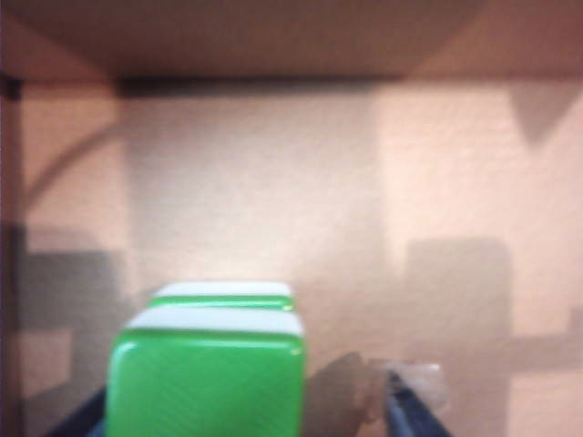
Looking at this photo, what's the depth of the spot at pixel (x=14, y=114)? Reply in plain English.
Around 10.3 centimetres.
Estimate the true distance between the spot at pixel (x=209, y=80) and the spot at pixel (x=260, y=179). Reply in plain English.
Estimated: 2.9 centimetres.
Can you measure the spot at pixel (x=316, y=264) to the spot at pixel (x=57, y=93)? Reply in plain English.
Roughly 7.9 centimetres.
